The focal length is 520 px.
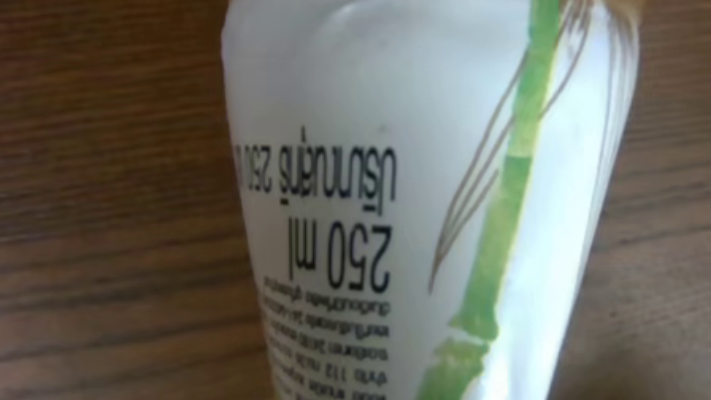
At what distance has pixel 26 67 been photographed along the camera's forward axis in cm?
11.4

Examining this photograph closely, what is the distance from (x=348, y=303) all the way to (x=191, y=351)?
0.090 meters

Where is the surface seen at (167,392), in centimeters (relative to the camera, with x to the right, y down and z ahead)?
(-4.7, 4.9, 13.3)

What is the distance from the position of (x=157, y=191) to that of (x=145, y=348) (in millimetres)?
39

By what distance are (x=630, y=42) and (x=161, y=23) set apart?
116 millimetres

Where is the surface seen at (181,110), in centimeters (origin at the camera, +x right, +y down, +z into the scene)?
(-3.8, -2.0, 12.1)

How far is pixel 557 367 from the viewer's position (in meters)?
0.153

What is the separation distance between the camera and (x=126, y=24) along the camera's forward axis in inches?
4.57

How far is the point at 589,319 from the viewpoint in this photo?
15.1 centimetres

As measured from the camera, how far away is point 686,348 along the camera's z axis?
0.162 meters

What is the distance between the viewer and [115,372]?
0.426 feet

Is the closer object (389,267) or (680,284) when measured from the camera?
(389,267)

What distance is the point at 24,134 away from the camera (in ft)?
0.383

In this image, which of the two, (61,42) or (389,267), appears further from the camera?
(61,42)

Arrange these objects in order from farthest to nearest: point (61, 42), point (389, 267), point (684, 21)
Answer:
point (684, 21), point (61, 42), point (389, 267)

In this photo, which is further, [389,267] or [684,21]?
[684,21]

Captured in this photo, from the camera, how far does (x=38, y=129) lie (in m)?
0.117

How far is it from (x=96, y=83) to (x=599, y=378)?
162 mm

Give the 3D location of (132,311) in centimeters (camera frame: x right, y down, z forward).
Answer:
(-5.3, 2.7, 12.8)

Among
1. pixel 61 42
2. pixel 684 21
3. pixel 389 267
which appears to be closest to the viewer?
pixel 389 267

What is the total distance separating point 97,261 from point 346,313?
0.089 metres

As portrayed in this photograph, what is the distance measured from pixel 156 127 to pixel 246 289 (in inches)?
1.71

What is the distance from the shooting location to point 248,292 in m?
0.132
